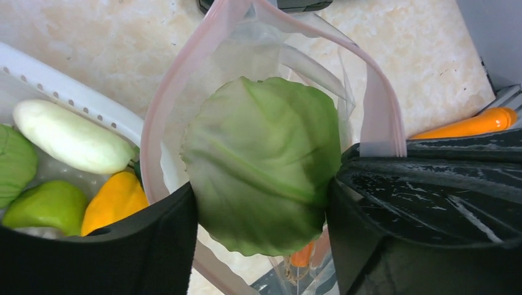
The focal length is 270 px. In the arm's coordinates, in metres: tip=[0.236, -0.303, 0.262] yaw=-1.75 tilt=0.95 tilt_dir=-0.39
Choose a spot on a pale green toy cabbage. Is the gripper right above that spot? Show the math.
Pale green toy cabbage: at (261, 147)
Going straight down, the gripper lands at: (265, 182)
Offset right in the image: about -0.013 m
Offset up in the image: about 0.017 m
Image right, in the arm's axes = (cos(yaw), sin(yaw)) = (cos(-1.75), sin(-1.75)) = (-0.178, -0.984)
Image up, in the arm's axes = (-sin(yaw), cos(yaw)) = (0.984, -0.178)
Move = offset right * image right + offset up * image up = -0.013 * (-0.178, -0.984) + 0.017 * (0.984, -0.178) = (0.019, 0.010) m
New position = tip + move = (0.236, -0.303) + (0.019, 0.010) = (0.255, -0.293) m
Length of the move = sqrt(0.019^2 + 0.010^2) = 0.021 m
Lined up (within 0.02 m)? 0.021 >= 0.02, so no
